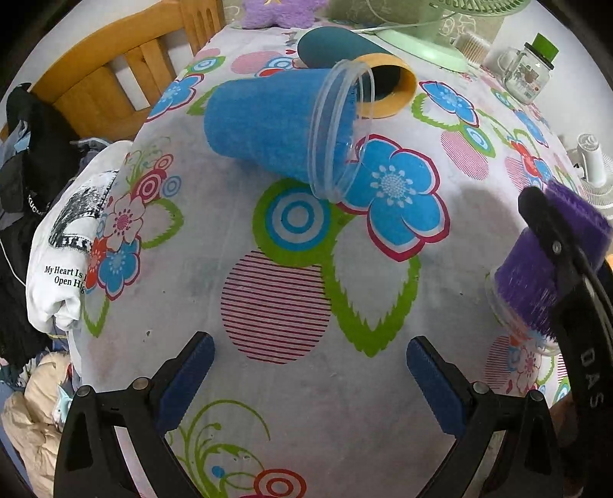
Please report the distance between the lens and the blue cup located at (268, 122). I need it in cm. 8.9
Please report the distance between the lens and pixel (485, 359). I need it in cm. 11.4
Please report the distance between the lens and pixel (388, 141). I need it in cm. 15.3
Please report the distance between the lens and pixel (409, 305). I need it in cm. 12.2
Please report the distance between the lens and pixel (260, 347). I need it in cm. 11.3
